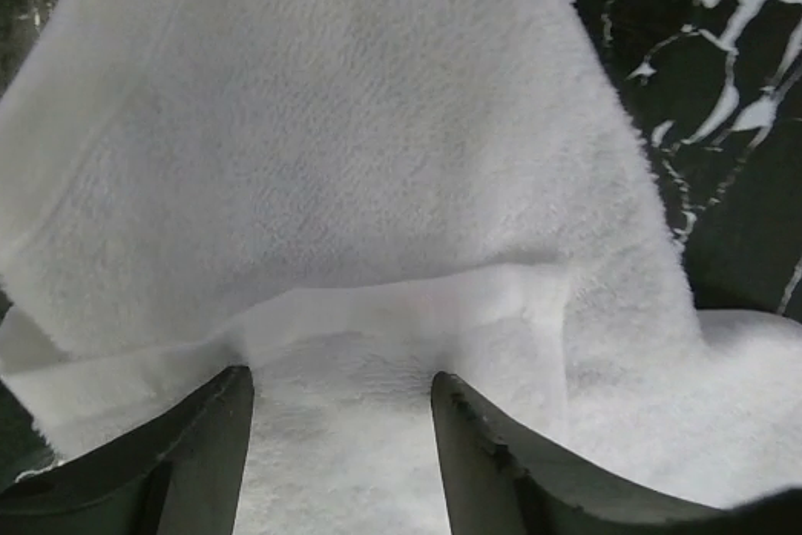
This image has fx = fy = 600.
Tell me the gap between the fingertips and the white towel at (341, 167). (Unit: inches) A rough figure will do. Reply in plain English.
About 2 inches.
